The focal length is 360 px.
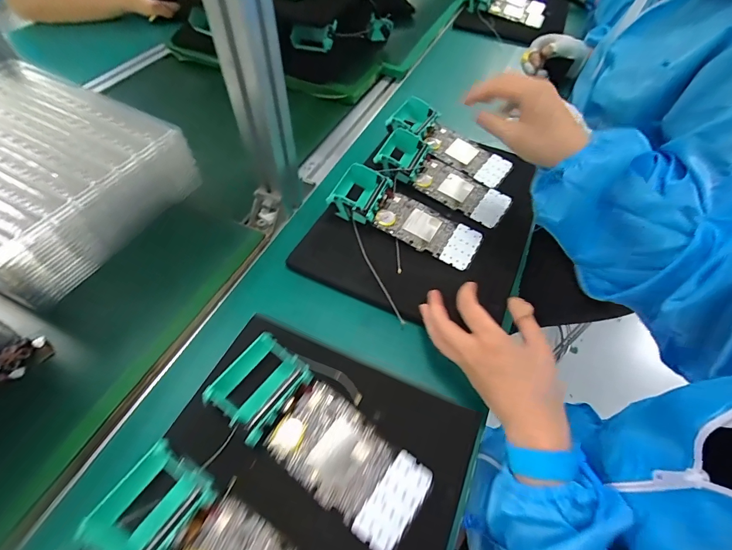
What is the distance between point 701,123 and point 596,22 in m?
0.83

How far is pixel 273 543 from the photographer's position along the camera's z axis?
0.849 ft

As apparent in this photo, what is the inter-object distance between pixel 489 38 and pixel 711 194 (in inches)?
23.29

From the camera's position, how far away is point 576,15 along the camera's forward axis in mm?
1014

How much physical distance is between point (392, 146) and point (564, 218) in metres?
0.28

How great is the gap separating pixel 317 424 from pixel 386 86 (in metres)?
0.62

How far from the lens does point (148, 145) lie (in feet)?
1.41

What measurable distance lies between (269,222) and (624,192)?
0.38m

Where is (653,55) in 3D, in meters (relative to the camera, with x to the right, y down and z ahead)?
(0.411, -0.312, 0.519)

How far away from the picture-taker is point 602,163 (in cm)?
30.9

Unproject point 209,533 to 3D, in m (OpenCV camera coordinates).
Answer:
(-0.111, 0.185, 0.258)

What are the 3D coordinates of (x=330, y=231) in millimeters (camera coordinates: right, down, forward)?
(-43, -54, 458)

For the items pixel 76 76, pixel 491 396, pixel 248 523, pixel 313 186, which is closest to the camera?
pixel 248 523

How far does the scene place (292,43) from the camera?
643mm

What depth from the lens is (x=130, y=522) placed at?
275mm

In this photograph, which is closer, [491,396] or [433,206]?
[491,396]

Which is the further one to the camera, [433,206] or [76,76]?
[76,76]

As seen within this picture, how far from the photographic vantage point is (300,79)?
2.167 feet

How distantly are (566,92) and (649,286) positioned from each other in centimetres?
58.5

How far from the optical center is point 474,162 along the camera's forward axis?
0.54 m

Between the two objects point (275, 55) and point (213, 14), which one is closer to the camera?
point (213, 14)

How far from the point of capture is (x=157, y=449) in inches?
10.63

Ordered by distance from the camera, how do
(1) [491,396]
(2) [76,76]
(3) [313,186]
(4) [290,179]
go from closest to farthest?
(1) [491,396], (4) [290,179], (3) [313,186], (2) [76,76]
